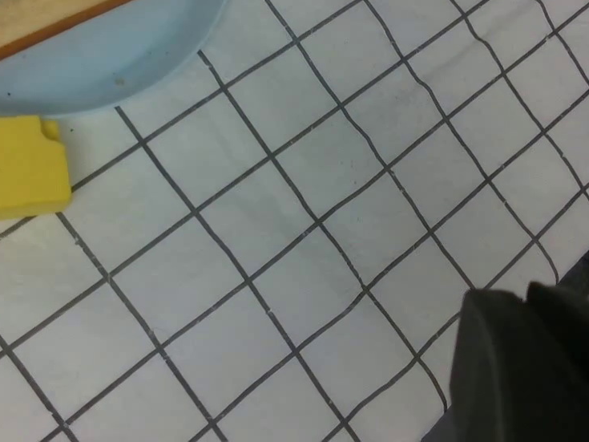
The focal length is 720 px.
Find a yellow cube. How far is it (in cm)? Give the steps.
Location: (15, 148)
Opposite edges: (12, 117), (25, 216)
Span in pixels = sqrt((25 - 12)^2 + (216 - 117)^2) = 100 px
True span: about 3.9 cm
Depth = focal length * true span / span in pixels = 720 * 3.9 / 100 = 28.1 cm
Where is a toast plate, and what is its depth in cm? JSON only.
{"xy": [76, 74], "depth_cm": 33.6}
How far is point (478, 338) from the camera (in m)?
0.11
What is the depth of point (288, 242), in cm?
35.1
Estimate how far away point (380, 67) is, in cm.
39.3
